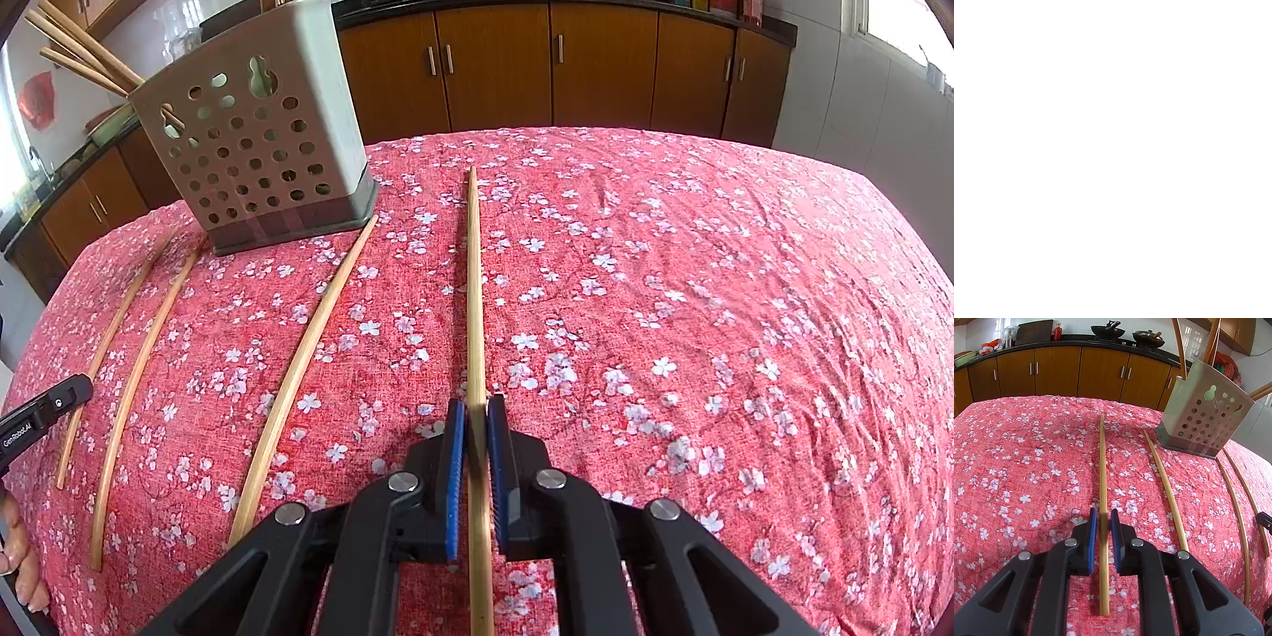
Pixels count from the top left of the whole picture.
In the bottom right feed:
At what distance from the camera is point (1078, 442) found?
7.25 inches

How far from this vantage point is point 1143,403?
123.2 cm

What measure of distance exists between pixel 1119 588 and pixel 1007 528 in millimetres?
103

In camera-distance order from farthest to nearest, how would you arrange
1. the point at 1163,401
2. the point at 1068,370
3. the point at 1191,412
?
the point at 1163,401 → the point at 1068,370 → the point at 1191,412

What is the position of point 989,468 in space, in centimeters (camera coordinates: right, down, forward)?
(-14.1, -1.1, 12.9)

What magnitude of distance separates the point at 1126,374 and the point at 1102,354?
0.844 feet

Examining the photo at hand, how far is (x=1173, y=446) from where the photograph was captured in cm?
21.7

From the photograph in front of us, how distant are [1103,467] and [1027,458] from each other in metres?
0.087

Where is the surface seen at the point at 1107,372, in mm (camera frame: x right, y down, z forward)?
(-28, -826, 991)

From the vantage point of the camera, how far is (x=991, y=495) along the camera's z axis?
0.111m

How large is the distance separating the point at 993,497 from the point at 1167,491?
0.596 ft

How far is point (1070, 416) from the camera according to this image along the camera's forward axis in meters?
0.220

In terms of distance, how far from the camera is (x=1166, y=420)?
0.210 metres

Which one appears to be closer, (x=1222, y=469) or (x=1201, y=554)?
(x=1201, y=554)

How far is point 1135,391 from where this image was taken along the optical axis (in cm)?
114.1

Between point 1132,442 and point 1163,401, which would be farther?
point 1163,401

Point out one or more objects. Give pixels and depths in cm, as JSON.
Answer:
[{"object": "bamboo chopstick", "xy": [1103, 470], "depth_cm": 15.8}, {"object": "grey perforated utensil holder", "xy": [1205, 416], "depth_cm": 16.9}]

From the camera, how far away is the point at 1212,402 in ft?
0.488
